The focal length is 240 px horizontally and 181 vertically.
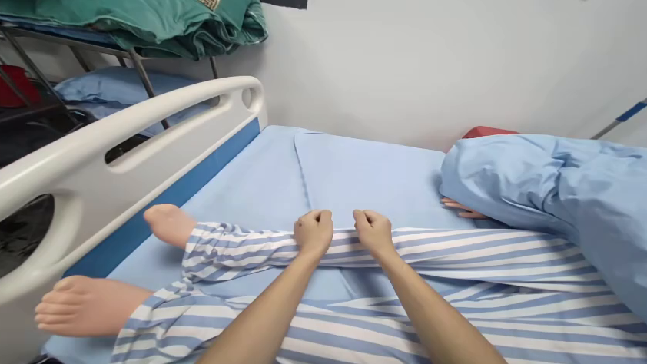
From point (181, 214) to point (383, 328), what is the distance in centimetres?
38.7

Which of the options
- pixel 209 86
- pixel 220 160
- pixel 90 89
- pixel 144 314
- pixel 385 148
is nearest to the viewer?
pixel 144 314

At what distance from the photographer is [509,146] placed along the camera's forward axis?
0.574 metres

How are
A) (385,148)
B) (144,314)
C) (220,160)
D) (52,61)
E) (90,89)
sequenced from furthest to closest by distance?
(52,61)
(90,89)
(385,148)
(220,160)
(144,314)

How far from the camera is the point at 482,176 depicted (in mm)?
563

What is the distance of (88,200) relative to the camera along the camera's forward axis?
374 mm

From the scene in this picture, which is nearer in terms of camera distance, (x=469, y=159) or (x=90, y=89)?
(x=469, y=159)

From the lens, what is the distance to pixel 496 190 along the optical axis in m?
0.535

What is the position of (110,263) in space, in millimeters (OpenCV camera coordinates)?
(-368, 186, 445)

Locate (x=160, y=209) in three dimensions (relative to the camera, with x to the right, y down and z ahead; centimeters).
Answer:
(-25.0, 5.4, 38.8)

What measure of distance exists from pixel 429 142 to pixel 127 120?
4.439 feet

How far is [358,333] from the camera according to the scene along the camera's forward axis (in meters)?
0.329

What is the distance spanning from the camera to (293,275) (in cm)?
32.5

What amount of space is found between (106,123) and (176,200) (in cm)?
25.4

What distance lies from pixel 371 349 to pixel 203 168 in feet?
1.911

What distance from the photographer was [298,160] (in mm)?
787

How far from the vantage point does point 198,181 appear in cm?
62.3

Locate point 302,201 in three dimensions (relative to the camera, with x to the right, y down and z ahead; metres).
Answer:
(-0.053, 0.067, 0.638)

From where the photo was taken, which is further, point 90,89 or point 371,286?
point 90,89

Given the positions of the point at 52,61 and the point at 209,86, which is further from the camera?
the point at 52,61

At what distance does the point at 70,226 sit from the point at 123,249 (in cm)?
12.7

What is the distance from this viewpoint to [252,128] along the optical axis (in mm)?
842

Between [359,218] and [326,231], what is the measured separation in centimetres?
6.5
